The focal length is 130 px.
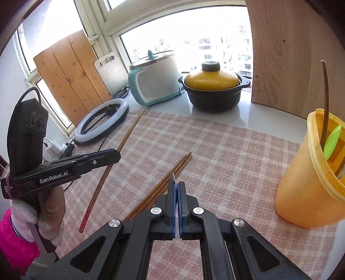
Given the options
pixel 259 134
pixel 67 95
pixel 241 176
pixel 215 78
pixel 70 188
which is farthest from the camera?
pixel 67 95

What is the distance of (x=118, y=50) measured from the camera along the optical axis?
0.492 m

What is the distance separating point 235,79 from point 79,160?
0.351 meters

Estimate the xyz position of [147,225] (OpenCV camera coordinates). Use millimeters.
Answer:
(-14, 42, 64)

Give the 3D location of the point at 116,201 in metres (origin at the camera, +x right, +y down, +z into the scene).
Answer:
(-0.117, 0.105, 0.236)

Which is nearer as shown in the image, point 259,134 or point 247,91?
point 259,134

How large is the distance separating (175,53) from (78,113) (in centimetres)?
47.7

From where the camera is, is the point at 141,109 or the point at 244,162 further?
the point at 141,109

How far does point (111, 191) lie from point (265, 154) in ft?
1.075

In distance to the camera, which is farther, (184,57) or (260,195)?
(184,57)

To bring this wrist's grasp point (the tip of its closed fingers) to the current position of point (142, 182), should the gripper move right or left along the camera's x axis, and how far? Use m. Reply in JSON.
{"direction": "left", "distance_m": 0.063}

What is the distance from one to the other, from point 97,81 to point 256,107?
657 millimetres

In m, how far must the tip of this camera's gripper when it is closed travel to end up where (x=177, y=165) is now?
0.125

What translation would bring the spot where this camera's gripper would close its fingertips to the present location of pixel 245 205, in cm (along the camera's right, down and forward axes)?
(11.3, 5.3, 4.5)

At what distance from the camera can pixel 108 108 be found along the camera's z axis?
0.473 m

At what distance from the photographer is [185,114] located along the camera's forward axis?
353 mm

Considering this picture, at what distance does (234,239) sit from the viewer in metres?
0.056

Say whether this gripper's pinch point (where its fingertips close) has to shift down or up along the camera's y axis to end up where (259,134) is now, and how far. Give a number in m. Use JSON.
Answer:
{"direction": "up", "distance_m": 0.069}

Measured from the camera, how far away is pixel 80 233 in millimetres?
196

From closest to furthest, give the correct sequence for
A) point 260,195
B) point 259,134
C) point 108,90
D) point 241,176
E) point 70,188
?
point 260,195 < point 241,176 < point 259,134 < point 70,188 < point 108,90

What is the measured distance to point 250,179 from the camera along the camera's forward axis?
19.8 cm

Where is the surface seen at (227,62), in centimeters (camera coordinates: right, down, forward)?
(20.1, -32.7, 38.4)

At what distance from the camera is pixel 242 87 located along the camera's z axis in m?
0.257

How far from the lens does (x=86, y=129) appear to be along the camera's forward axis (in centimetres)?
46.8

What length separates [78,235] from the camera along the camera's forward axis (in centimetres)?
19.4

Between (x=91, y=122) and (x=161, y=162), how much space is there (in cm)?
43.6

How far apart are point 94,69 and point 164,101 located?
40.1 cm
